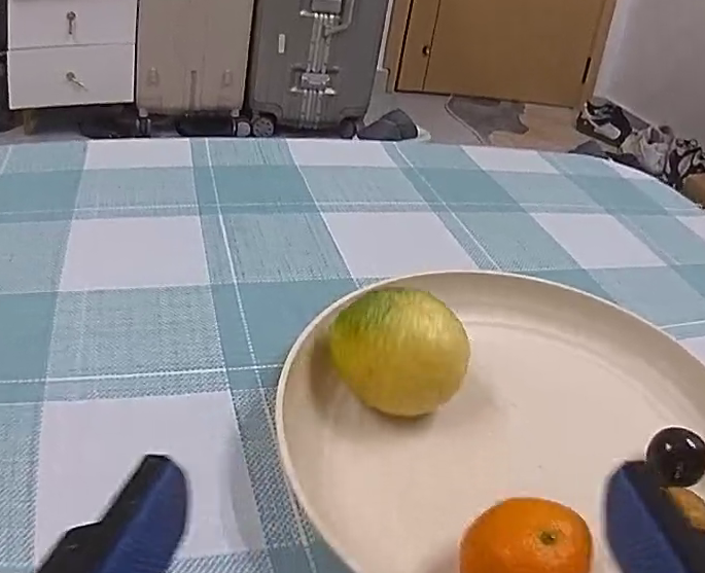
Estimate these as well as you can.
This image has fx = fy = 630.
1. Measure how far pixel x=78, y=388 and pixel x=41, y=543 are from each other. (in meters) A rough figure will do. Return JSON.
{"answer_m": 0.08}
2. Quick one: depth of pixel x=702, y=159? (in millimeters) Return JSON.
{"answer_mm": 1881}
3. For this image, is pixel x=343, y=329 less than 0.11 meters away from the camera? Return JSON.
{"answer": false}
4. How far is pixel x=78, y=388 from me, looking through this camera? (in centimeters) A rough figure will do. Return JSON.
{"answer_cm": 26}
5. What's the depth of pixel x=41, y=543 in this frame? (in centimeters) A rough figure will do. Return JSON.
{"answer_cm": 19}
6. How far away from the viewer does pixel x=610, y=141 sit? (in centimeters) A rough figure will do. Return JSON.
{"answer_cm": 220}
